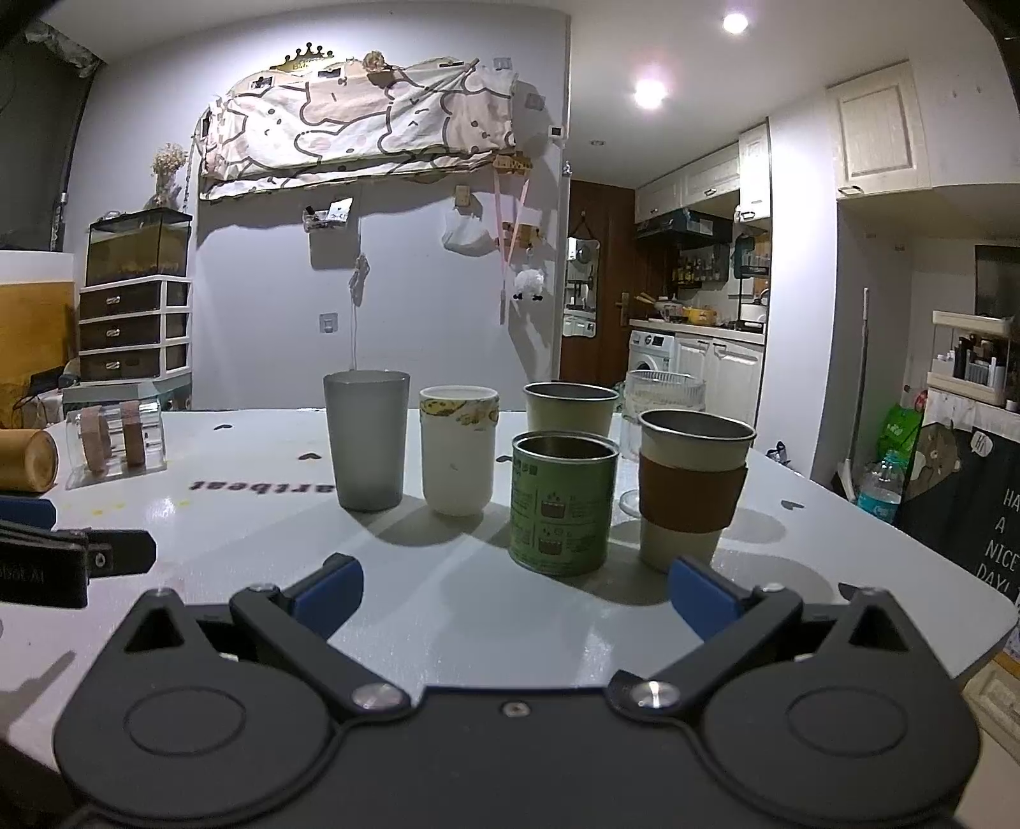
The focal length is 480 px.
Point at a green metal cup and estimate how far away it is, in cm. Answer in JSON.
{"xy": [565, 473], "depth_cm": 29.4}
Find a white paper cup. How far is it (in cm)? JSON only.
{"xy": [458, 416], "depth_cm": 35.8}
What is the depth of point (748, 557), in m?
0.335
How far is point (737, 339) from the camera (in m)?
2.109
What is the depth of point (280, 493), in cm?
41.1
